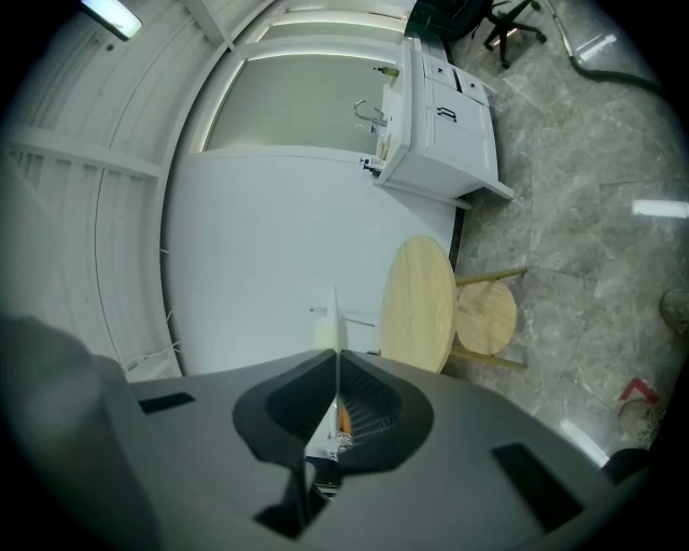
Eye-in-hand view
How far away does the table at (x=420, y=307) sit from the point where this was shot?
Looks like 47.0 cm.
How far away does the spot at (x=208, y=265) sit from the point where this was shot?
Looks like 116.9 cm.
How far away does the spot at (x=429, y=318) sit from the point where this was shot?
Looks like 41.0 cm.
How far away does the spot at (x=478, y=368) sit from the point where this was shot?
Looks like 76.0 cm.
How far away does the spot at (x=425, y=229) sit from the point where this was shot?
Looks like 115.8 cm.
